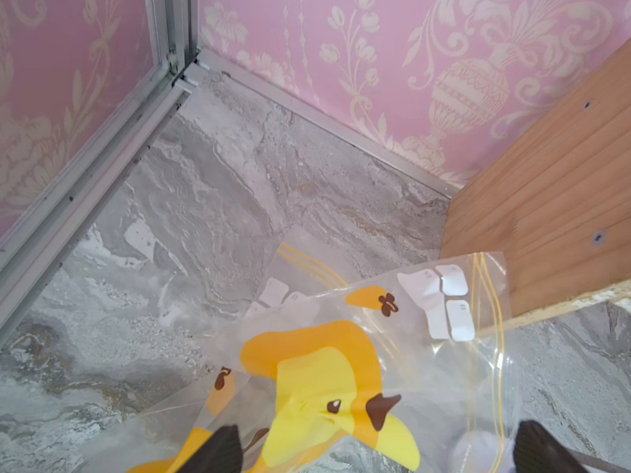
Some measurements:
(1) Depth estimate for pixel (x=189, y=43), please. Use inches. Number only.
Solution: 17.7
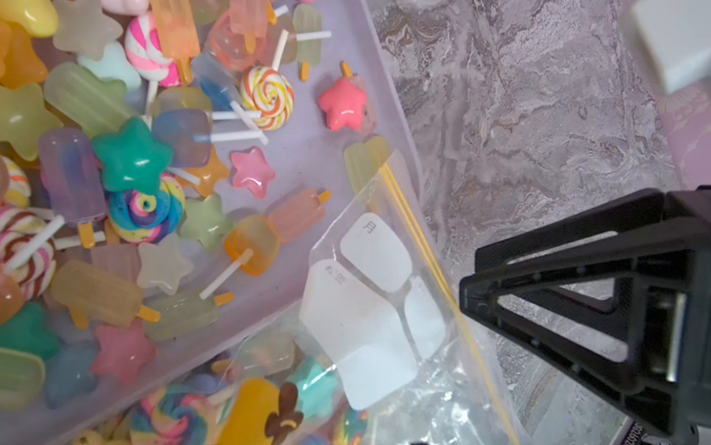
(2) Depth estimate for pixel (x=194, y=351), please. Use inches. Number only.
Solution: 5.7
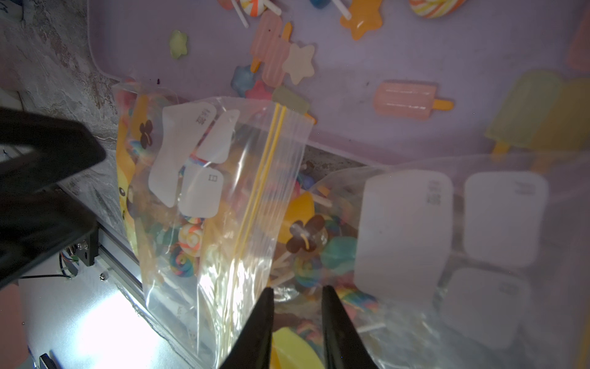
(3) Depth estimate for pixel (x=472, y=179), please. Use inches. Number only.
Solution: 2.8
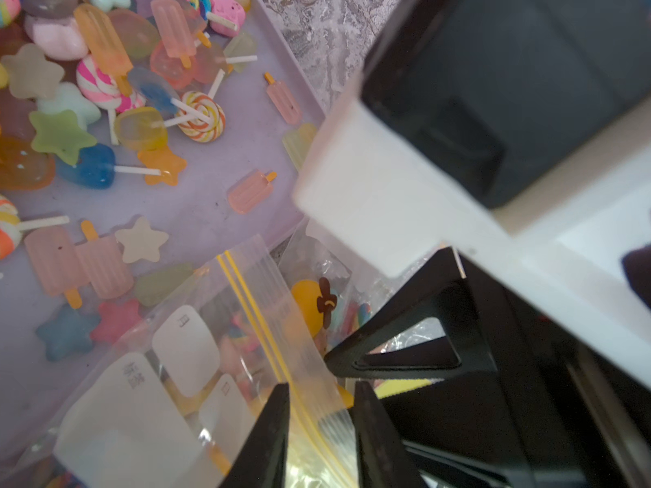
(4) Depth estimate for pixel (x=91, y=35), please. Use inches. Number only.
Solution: 4.7
